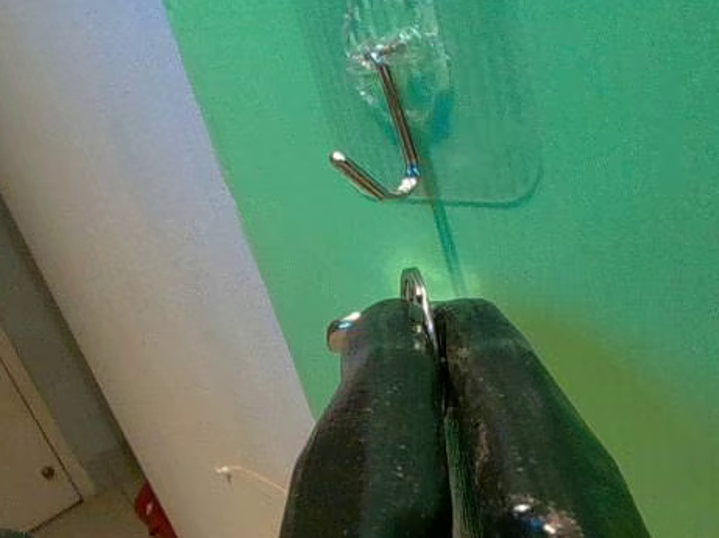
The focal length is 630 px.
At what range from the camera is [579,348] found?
10.7cm

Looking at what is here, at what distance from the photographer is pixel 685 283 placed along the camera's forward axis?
0.281 ft

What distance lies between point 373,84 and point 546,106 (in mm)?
41

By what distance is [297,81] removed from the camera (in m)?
0.144

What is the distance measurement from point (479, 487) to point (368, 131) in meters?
0.083

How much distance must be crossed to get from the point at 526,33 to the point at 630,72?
1.7 cm

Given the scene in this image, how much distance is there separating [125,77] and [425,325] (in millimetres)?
192

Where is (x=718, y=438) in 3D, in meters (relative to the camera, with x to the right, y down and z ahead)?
(0.053, 0.025, 0.091)

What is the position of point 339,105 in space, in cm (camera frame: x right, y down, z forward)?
(-0.4, -3.4, 13.4)

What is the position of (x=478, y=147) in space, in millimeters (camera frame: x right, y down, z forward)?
(20, -21, 108)

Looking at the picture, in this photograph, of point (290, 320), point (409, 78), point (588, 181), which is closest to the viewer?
point (588, 181)

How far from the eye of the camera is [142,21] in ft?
0.675

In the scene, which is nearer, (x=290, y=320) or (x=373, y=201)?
(x=373, y=201)

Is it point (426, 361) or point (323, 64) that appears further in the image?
point (323, 64)

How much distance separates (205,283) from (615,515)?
23.0cm

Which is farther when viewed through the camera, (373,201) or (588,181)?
(373,201)

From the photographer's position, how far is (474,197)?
4.44 inches

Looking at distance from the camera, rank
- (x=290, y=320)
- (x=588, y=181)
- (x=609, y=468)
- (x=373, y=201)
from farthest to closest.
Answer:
(x=290, y=320) > (x=373, y=201) > (x=588, y=181) > (x=609, y=468)

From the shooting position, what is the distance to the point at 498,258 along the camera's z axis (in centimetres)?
11.4

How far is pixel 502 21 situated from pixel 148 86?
0.547 feet

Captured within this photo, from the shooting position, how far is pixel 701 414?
0.091m

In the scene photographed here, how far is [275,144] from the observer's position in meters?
0.166

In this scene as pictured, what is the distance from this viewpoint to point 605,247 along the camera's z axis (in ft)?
0.308
